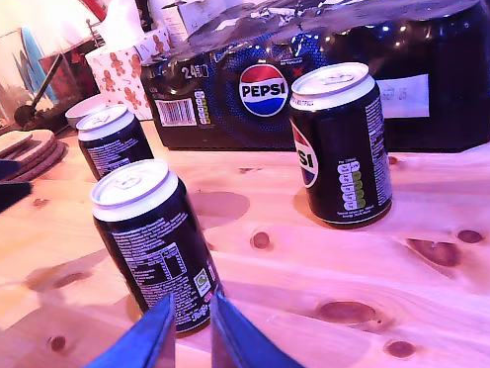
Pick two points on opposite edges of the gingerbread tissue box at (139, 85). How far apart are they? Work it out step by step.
Physical size: about 11.9 cm
Endpoints: (127, 47), (150, 118)
Apparent size = sqrt((150 - 127)^2 + (118 - 47)^2) = 75 px
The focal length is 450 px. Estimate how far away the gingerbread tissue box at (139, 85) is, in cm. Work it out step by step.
Distance = focal length * physical size / apparent size = 450 * 11.9 / 75 = 71.4 cm
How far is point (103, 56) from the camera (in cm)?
74.8
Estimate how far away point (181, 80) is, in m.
0.548
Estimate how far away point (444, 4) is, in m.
0.376
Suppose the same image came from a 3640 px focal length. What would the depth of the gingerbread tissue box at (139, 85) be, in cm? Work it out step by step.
Distance = focal length * physical size / apparent size = 3640 * 11.9 / 75 = 577.5 cm
